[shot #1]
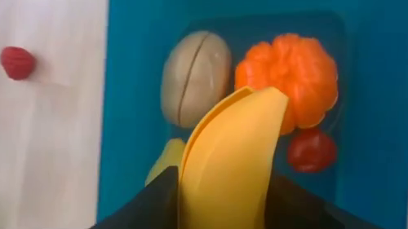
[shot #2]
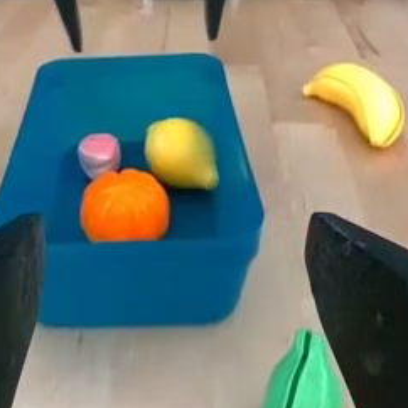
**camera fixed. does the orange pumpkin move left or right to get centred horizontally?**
Right

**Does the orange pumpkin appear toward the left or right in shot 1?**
Right

